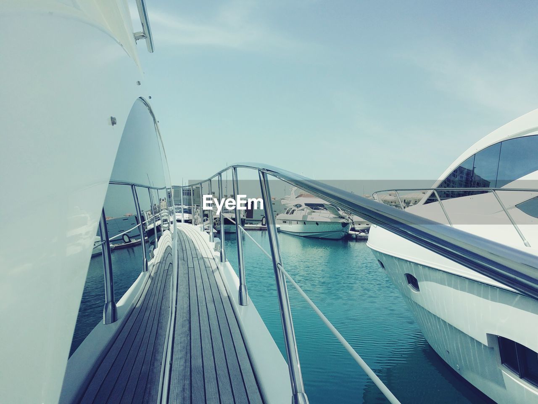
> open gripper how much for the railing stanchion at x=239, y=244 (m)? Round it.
0.02 meters
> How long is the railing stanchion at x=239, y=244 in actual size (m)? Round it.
Looks like 0.74 meters.
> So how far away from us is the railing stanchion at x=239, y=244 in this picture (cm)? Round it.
Looks like 199 centimeters.
